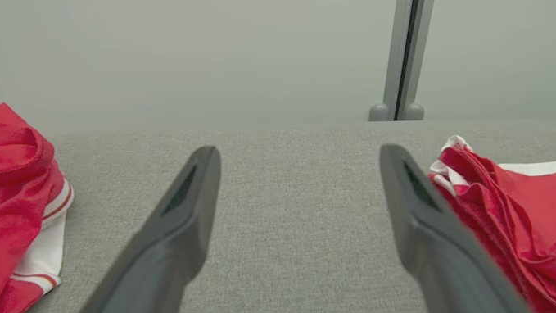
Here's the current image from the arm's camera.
> what depth is point column 202, row 8 at
[a] 59.8 inches
[b] 130.8 inches
[c] 27.3 inches
[d] 12.5 inches
[c] 27.3 inches
> For point column 197, row 310 and point column 192, row 205, which is farther from the camera?
[a] point column 197, row 310
[b] point column 192, row 205
[a] point column 197, row 310
> Which is nearer in depth, point column 24, row 297 or point column 506, row 111?
[a] point column 506, row 111
[b] point column 24, row 297
[b] point column 24, row 297
> Is the distance from the camera to point column 430, row 54 smaller than the distance from the camera to point column 236, row 218?
[a] Yes
[b] No
[b] No
